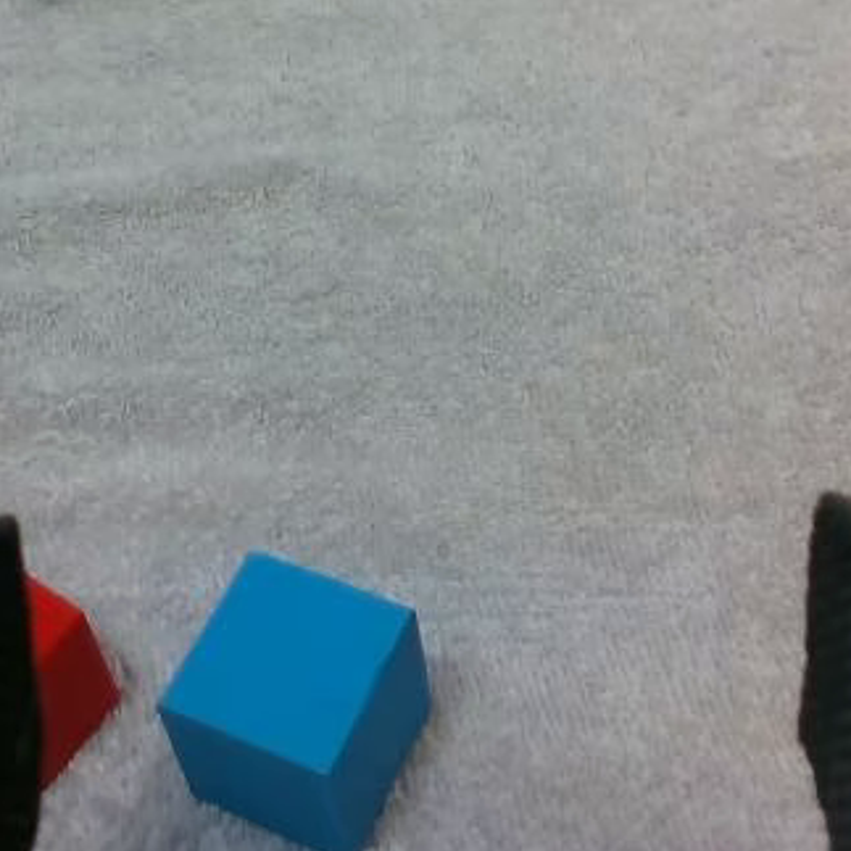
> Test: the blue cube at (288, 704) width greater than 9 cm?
no
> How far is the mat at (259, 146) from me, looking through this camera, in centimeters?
47.1
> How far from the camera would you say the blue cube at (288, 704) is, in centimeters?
30.9
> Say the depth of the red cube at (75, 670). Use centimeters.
33.3
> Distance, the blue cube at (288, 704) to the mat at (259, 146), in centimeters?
20.3
